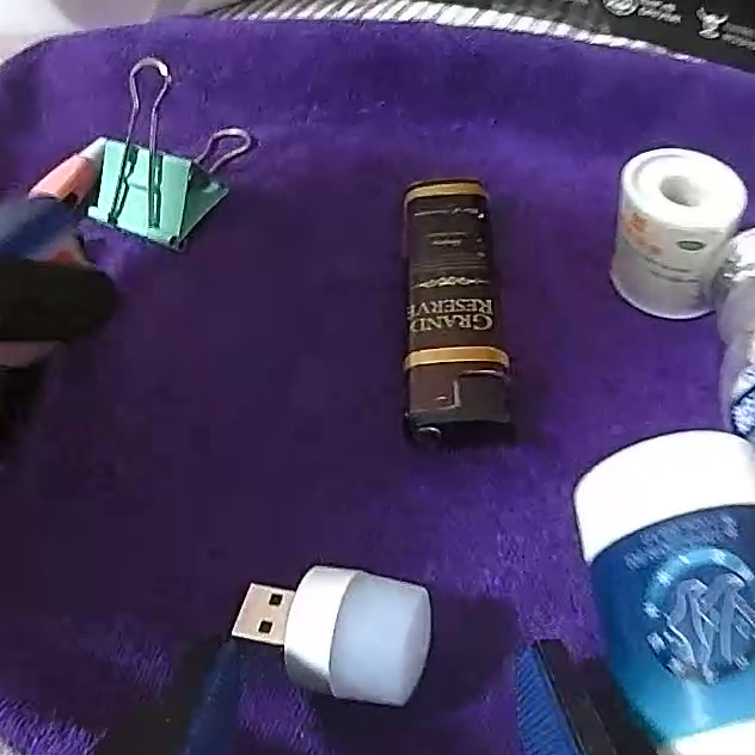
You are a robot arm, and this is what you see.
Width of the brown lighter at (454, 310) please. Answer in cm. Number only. 2.2
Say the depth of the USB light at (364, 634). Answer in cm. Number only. 12.1
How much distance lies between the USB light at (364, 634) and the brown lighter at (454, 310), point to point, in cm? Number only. 7.9
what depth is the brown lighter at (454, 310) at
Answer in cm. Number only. 16.4
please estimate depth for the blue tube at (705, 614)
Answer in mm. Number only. 100
